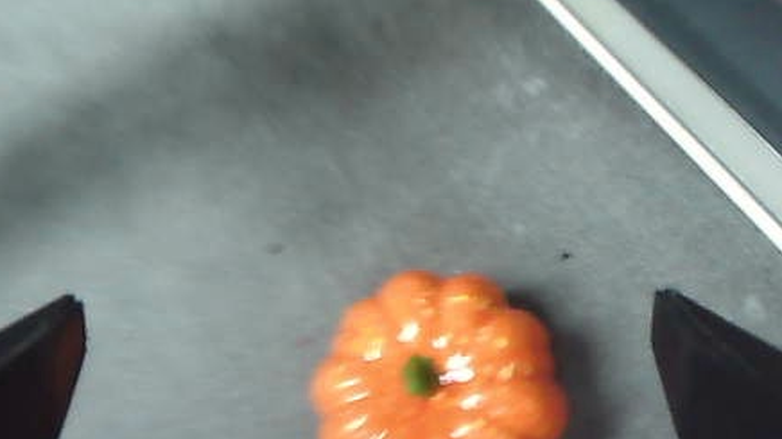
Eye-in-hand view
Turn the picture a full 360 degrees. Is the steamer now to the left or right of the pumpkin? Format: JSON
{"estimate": "right"}
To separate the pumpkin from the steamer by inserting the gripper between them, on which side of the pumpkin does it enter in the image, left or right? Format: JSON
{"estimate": "right"}
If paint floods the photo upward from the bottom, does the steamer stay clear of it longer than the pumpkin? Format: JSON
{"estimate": "yes"}
